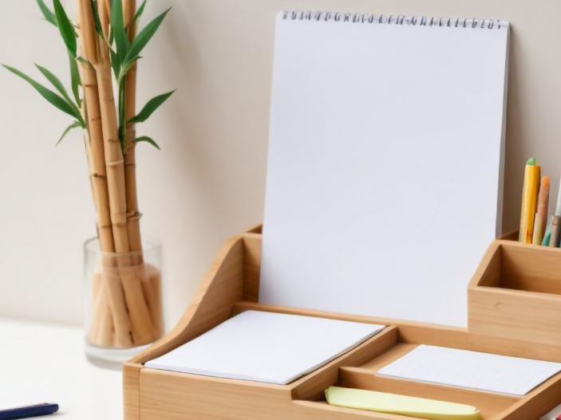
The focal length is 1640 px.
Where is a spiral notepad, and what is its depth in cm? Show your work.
Location: (382, 161)
Endpoints: (360, 313), (404, 17)
Span in the image = √((404 − 360)² + (313 − 17)²) = 299 px
True span ≈ 23.9 cm
Distance from the camera = focal length × true span ÷ span in the image = 1640 × 23.9 ÷ 299 = 131.1 cm
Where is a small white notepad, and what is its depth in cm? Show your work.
Location: (266, 347)
Endpoints: (144, 365), (383, 327)
Span in the image = √((383 − 144)² + (365 − 327)²) = 242 px
True span ≈ 18.1 cm
Distance from the camera = focal length × true span ÷ span in the image = 1640 × 18.1 ÷ 242 = 122.7 cm
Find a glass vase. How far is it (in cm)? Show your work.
Location: (121, 303)
Endpoints: (113, 367), (126, 254)
Span in the image = √((126 − 113)² + (367 − 254)²) = 114 px
True span ≈ 9.5 cm
Distance from the camera = focal length × true span ÷ span in the image = 1640 × 9.5 ÷ 114 = 136.7 cm
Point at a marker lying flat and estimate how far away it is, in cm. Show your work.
Location: (403, 406)
Endpoints: (325, 394), (481, 418)
Span in the image = √((481 − 325)² + (418 − 394)²) = 158 px
True span ≈ 10.8 cm
Distance from the camera = focal length × true span ÷ span in the image = 1640 × 10.8 ÷ 158 = 112.1 cm
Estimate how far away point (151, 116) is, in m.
1.42
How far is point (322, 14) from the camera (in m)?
1.32
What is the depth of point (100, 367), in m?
1.37
